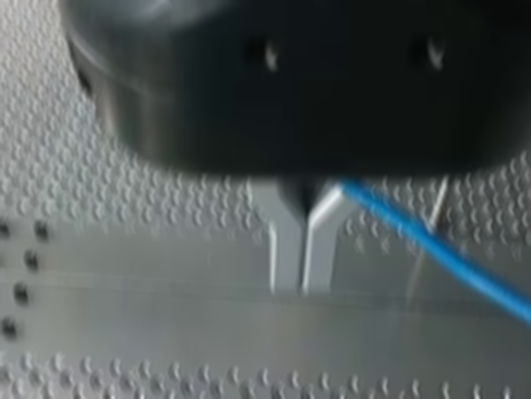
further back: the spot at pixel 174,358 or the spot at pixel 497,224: the spot at pixel 497,224
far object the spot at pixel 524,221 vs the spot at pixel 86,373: the spot at pixel 524,221
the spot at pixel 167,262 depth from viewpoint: 0.555 metres
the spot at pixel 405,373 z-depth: 0.499 metres
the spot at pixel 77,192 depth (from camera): 0.603 metres
